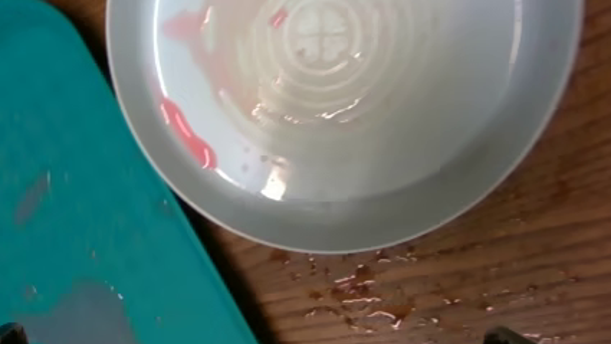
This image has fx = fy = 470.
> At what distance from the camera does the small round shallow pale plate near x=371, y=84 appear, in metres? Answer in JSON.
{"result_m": 0.209}
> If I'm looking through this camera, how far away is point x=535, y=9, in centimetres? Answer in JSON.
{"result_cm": 18.4}
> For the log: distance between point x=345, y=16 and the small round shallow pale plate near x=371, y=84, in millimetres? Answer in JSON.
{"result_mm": 31}
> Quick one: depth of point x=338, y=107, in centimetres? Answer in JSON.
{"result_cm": 21.4}
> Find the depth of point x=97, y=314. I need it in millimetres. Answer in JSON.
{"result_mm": 273}
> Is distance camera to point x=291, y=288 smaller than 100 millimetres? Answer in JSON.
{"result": false}
